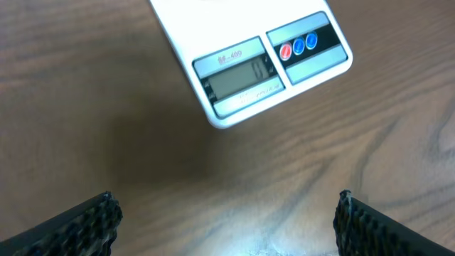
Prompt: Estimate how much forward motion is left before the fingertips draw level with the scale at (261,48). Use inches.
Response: around 5.7 in

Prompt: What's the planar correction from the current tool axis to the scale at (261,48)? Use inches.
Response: 1.1 in to the right and 1.8 in up

